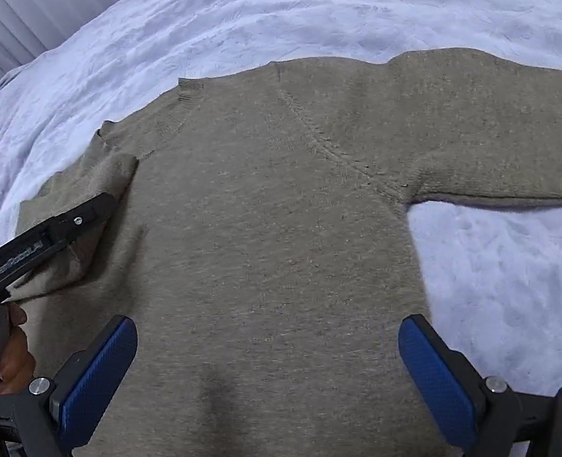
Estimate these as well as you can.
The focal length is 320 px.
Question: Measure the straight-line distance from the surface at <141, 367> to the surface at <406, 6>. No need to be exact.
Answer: 40 centimeters

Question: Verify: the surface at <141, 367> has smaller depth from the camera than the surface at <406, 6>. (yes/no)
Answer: yes

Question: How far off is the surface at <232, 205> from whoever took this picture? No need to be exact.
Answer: 21 centimeters

